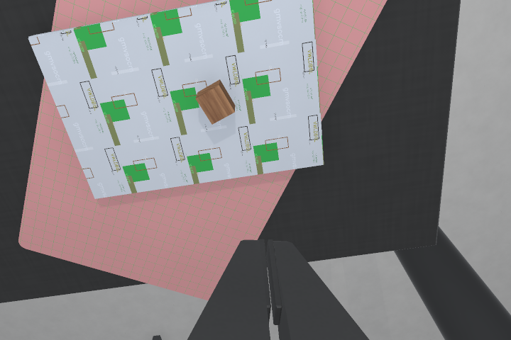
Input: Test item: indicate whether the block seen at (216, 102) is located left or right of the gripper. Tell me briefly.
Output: It's left for the block seen at (216, 102).
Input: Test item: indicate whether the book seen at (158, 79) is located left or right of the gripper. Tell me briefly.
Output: It's left for the book seen at (158, 79).
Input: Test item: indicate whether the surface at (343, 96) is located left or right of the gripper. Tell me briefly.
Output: It's right for the surface at (343, 96).
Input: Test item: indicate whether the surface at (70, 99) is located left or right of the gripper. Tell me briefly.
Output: It's left for the surface at (70, 99).
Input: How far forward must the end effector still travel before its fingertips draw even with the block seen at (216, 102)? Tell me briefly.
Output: 7.2 inches forward.
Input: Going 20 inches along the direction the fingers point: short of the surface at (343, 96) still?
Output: no
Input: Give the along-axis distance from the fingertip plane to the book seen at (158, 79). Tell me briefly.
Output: 7.8 inches ahead.
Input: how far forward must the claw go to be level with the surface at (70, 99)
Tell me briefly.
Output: Estimated 7.8 inches.
